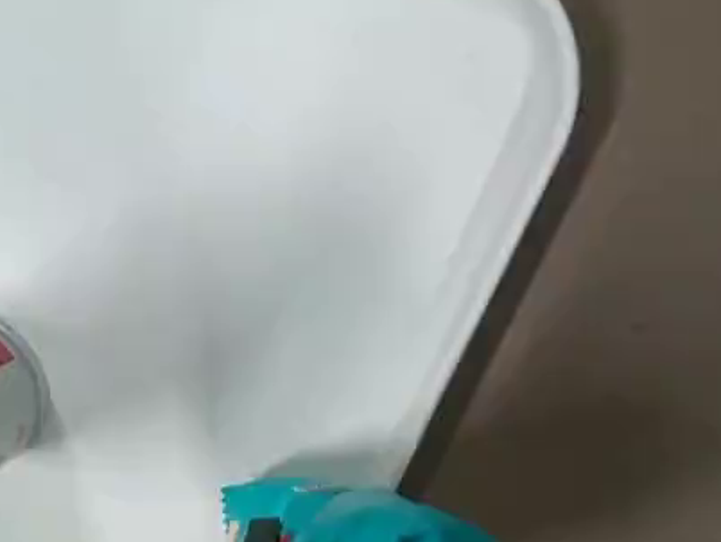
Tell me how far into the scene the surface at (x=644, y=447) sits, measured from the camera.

Depth: 18.7 cm.

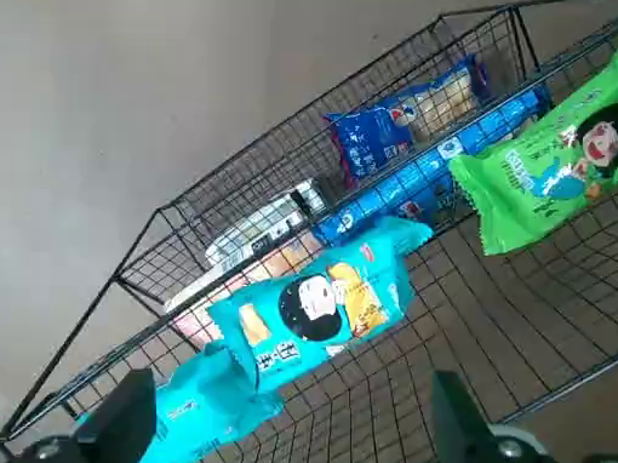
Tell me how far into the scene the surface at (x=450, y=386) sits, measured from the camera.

Depth: 12.6 cm.

